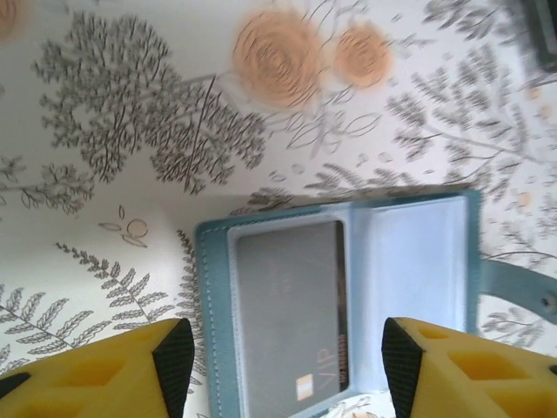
Operator: What's the z-distance of the spot at pixel column 213, row 267 from the camera?
Robot: about 0.130 m
Operator: Which one is more in the foreground, the spot at pixel column 70, row 151 or the spot at pixel column 538, row 193?
Robot: the spot at pixel column 70, row 151
Operator: Give me the range from the camera to the spot at pixel column 388, row 71.
Robot: about 0.165 m
Operator: Seen from the camera, which is farther off, the spot at pixel column 346, row 70 or the spot at pixel column 245, row 245?
Robot: the spot at pixel column 346, row 70
Operator: Please estimate how far the spot at pixel column 138, row 160 lies from the spot at pixel column 213, row 267.
Robot: about 0.050 m
